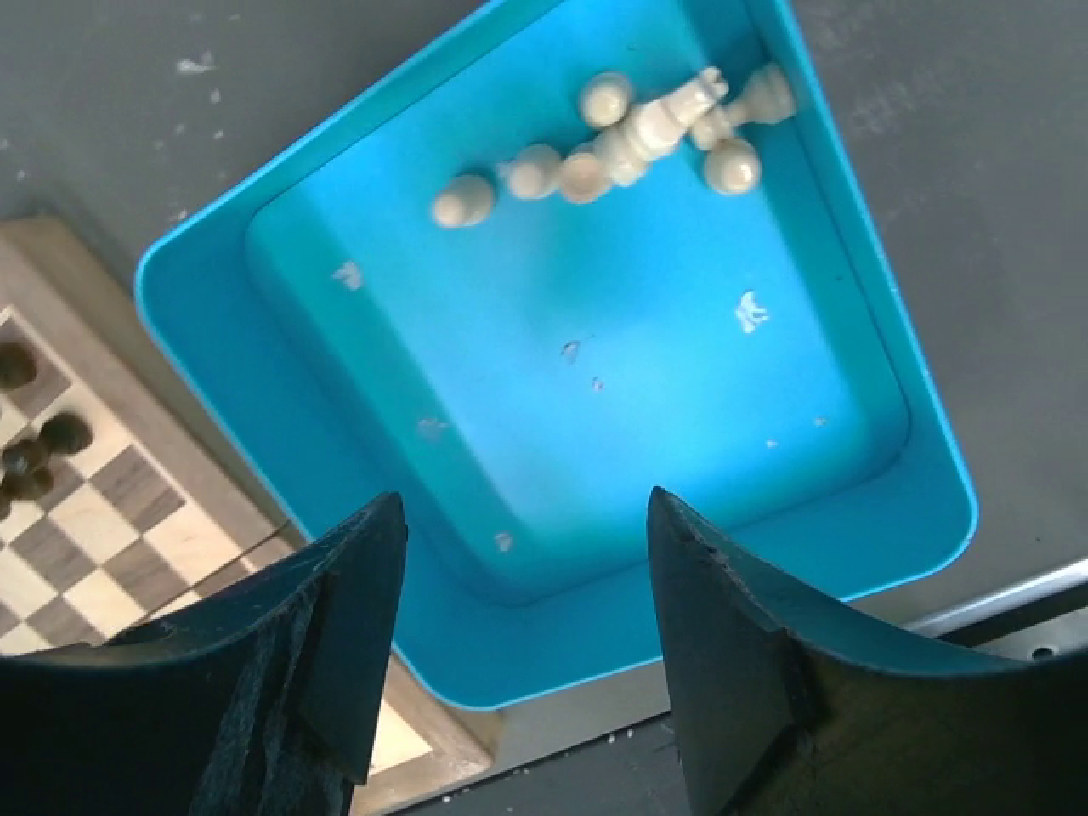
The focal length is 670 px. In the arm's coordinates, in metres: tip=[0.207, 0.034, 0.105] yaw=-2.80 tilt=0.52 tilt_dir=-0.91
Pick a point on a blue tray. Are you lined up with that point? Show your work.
Blue tray: pixel (549, 361)
Going straight down, the gripper lands at: (579, 373)
Offset right in the picture ≈ -0.010 m
Offset up in the picture ≈ 0.005 m
Picture right, in the arm's axes = (cos(yaw), sin(yaw)) = (cos(-2.80), sin(-2.80)) = (-0.942, -0.335)
Picture up, in the arm's axes = (-sin(yaw), cos(yaw)) = (0.335, -0.942)
Move = offset right × picture right + offset up × picture up = -0.010 × (-0.942, -0.335) + 0.005 × (0.335, -0.942) = (0.011, -0.001) m
Target = tip + move = (0.207, 0.034) + (0.011, -0.001) = (0.218, 0.033) m
Distance to move = √(0.011² + (-0.001)²) = 0.011 m
Lined up (within 0.02 m)? 0.011 < 0.02, so yes
